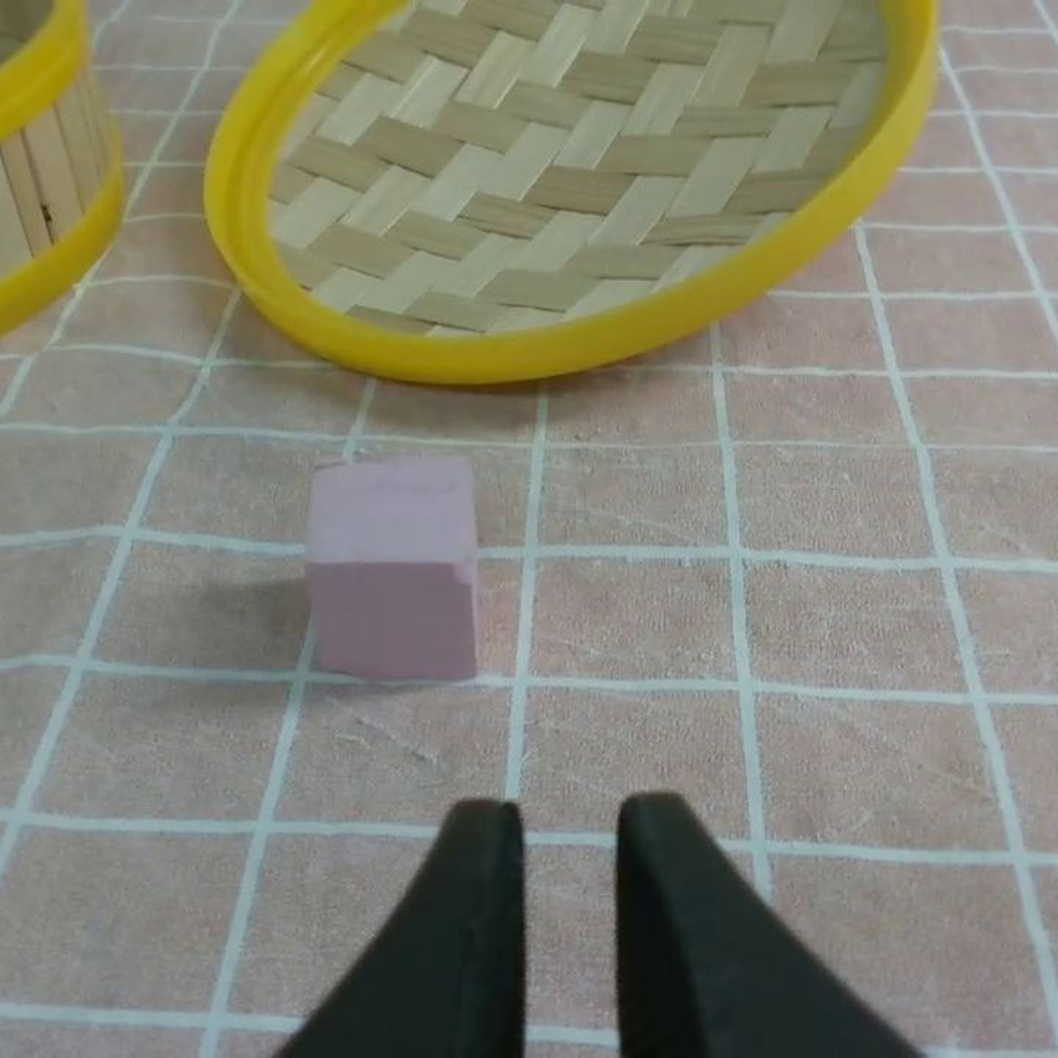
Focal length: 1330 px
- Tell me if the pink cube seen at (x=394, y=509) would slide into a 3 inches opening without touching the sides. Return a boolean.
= true
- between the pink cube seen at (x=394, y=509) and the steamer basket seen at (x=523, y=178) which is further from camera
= steamer basket
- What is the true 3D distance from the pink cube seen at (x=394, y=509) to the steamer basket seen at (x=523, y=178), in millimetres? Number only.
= 185
